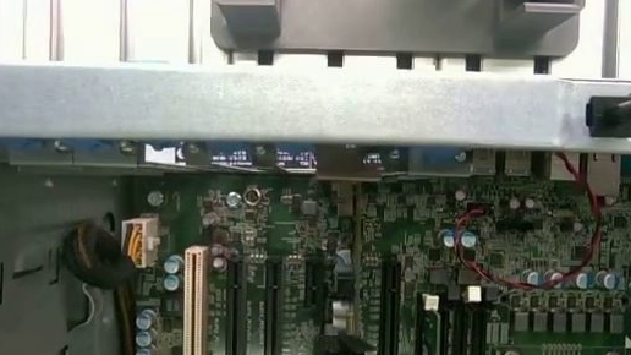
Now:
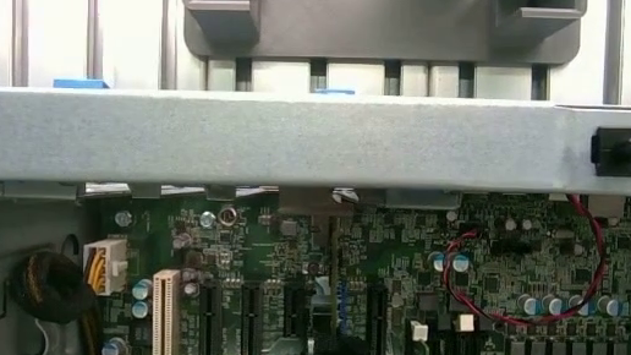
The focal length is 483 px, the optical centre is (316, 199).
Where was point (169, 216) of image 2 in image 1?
[198, 196]
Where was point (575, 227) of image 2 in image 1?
[574, 206]
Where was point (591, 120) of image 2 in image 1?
[586, 90]
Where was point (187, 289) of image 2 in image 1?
[216, 263]
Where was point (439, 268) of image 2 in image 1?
[449, 244]
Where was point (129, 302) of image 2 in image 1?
[160, 277]
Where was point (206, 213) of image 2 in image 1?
[232, 193]
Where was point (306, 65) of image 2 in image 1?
[324, 57]
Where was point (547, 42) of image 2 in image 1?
[548, 35]
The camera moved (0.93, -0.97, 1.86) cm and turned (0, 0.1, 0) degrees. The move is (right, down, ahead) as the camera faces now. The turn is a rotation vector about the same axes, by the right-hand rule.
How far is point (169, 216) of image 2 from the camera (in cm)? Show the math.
Same point in image 1: (198, 196)
Lens distortion: small
Without the rotation = (198, 196) rotated by (0, -0.1, 0) degrees = (197, 196)
Shift in x = 197 - 169 = 28 px
Pixels from centre = 197 - 316 = -119 px
Depth = (focal length × move right - pixels from centre × move ahead) / shift = (483 × 0.93 - (-119) × 1.86) / 28 = (449.19 - (-221.34)) / 28 = 670.53 / 28 = 23.9 cm
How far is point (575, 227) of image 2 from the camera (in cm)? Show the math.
Same point in image 1: (574, 206)
Lens distortion: small
Without the rotation = (574, 206) rotated by (0, -0.1, 0) degrees = (573, 206)
Shift in y = 206 - 227 = -21 px
Pixels from centre = 206 - 199 = 7 px
Depth = (focal length × move down - pixels from centre × move ahead) / shift = (483 × (-0.97) - 7 × 1.86) / (-21) = (-468.51 - 13.02) / (-21) = -481.53 / (-21) = 22.9 cm
